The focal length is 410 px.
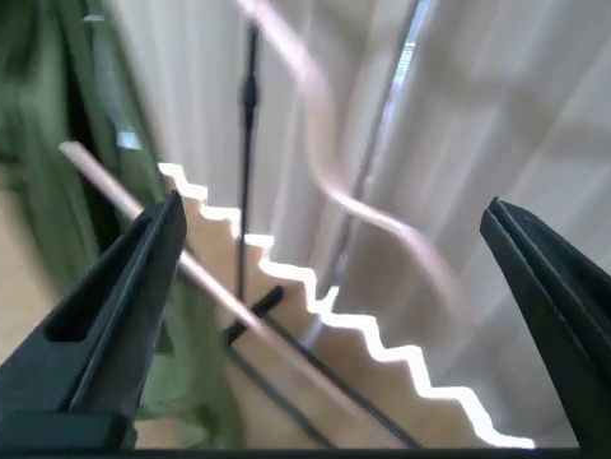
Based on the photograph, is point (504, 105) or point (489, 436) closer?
point (504, 105)

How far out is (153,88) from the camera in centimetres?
121.7

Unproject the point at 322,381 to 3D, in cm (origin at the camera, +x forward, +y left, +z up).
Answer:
(116.0, -4.9, -42.5)

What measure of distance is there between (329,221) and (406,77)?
0.450 meters

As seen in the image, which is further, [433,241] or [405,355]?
[405,355]

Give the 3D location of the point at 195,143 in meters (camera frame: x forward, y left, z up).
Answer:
(1.260, 0.332, 0.259)

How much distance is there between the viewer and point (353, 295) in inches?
48.44

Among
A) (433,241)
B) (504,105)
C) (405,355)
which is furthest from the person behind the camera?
(405,355)

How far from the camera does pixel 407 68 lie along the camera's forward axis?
0.726 metres

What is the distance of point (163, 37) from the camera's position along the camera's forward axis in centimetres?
106.2

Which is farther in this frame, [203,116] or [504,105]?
[203,116]

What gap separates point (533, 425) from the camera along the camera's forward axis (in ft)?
3.425

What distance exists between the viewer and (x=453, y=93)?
27.42 inches

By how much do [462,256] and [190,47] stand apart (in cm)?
80.6

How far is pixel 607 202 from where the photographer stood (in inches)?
25.47

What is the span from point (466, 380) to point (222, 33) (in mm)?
1070

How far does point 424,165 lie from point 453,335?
484mm

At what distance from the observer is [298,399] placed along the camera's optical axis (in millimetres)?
1125

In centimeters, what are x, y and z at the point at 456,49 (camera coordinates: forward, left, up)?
(65.3, -23.8, 28.4)

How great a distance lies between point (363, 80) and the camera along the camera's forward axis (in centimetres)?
77.3

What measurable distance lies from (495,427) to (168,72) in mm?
1333

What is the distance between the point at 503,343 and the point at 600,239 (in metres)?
0.369

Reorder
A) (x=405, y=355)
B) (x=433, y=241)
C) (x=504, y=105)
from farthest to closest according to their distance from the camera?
(x=405, y=355)
(x=433, y=241)
(x=504, y=105)
